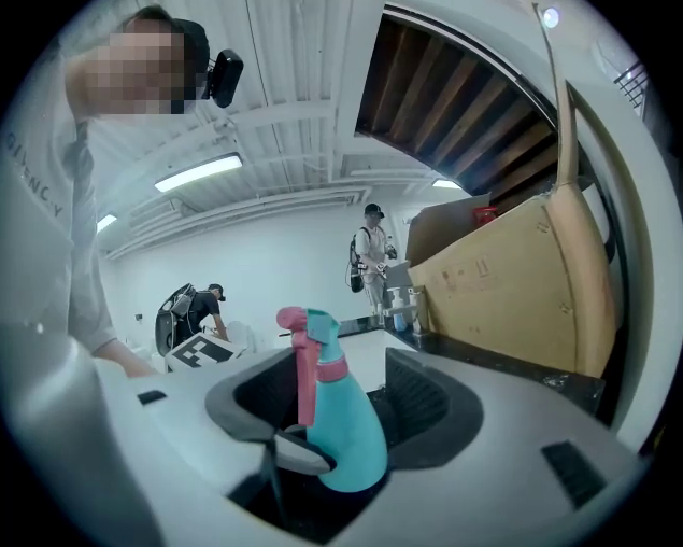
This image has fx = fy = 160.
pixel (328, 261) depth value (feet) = 8.7
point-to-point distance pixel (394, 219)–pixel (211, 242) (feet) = 11.1
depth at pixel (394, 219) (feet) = 9.2
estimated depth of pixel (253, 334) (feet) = 7.7
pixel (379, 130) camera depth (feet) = 4.7
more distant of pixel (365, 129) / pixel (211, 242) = pixel (211, 242)
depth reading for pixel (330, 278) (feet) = 8.6
